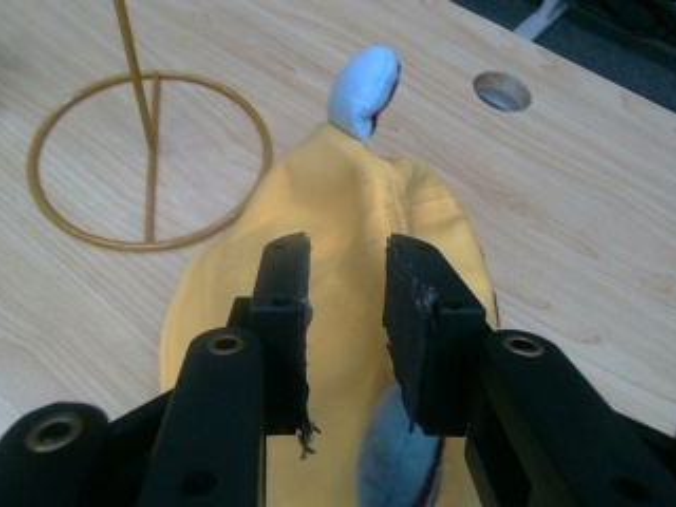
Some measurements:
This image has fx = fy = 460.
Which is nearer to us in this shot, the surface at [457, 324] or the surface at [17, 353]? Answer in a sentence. Between the surface at [457, 324] and the surface at [17, 353], the lens is nearest to the surface at [457, 324].
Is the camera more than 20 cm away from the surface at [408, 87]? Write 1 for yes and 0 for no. 1
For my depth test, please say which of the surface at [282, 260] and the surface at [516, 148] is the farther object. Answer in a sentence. Between the surface at [282, 260] and the surface at [516, 148], the object deeper in the scene is the surface at [516, 148].
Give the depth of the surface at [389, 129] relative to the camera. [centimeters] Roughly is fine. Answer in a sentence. The camera sees the surface at [389, 129] at a depth of 35 cm.
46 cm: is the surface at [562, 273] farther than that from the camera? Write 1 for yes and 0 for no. 0
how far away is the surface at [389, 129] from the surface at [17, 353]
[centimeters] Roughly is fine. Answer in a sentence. The distance of the surface at [17, 353] from the surface at [389, 129] is about 28 cm.
